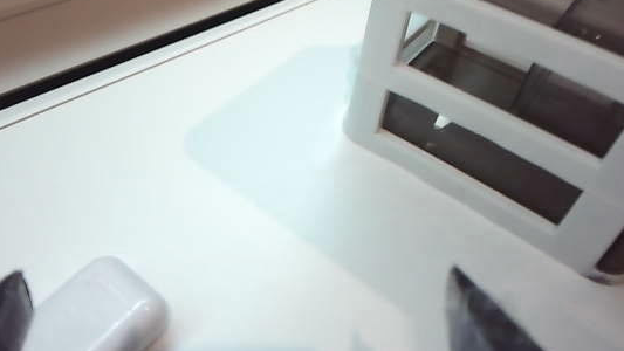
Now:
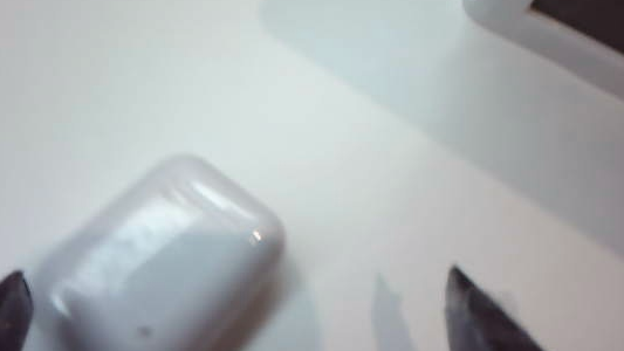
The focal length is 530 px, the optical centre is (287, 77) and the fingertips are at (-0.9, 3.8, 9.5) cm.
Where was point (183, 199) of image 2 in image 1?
[98, 288]
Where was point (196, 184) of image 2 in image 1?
[109, 277]
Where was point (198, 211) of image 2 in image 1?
[107, 295]
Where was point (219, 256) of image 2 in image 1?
[118, 324]
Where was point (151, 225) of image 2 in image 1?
[75, 306]
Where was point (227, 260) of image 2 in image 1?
[123, 326]
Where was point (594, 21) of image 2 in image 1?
[419, 139]
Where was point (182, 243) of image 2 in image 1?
[93, 317]
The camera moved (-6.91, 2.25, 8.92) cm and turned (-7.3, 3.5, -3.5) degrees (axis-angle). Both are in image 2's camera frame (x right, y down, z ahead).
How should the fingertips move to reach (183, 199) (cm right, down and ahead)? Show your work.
In image 1: (98, 288)
Lens distortion: small
With the camera's turn undone = (98, 288) rotated by (7.3, -3.5, 3.5) degrees = (59, 205)
Disparity in x = 59 - 183 = -124 px
Pixels from centre = 59 - 287 = -228 px
Depth = (focal length * move right - pixels from centre * move ahead) / disparity = (530 * (-6.91) - (-228) * 8.92) / (-124) = (-3662.3 - (-2033.76)) / (-124) = -1628.54 / (-124) = 13.1 cm
Right of the camera = (x - centre x) * depth / focal length = (183 - 287) * 13.1 / 530 = -2.6 cm
Down from the camera = (y - centre y) * depth / focal length = (199 - 77) * 13.1 / 530 = 3.0 cm
From the fingertips = (right, down, depth) - fingertips = (-2.6, 3.0, 13.1) - (-0.9, 3.8, 9.5) = (-1.7, -0.8, 3.6) cm
Between the fingers? no
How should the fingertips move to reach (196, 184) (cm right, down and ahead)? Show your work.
In image 1: (109, 277)
Lens distortion: small
With the camera's turn undone = (109, 277) rotated by (7.3, -3.5, 3.5) degrees = (70, 195)
Disparity in x = 70 - 196 = -126 px
Pixels from centre = 70 - 287 = -217 px
Depth = (focal length * move right - pixels from centre * move ahead) / disparity = (530 * (-6.91) - (-217) * 8.92) / (-126) = (-3662.3 - (-1935.64)) / (-126) = -1726.66 / (-126) = 13.7 cm
Right of the camera = (x - centre x) * depth / focal length = (196 - 287) * 13.7 / 530 = -2.4 cm
Down from the camera = (y - centre y) * depth / focal length = (184 - 77) * 13.7 / 530 = 2.8 cm
From the fingertips = (right, down, depth) - fingertips = (-2.4, 2.8, 13.7) - (-0.9, 3.8, 9.5) = (-1.5, -1.0, 4.2) cm
Between the fingers? no
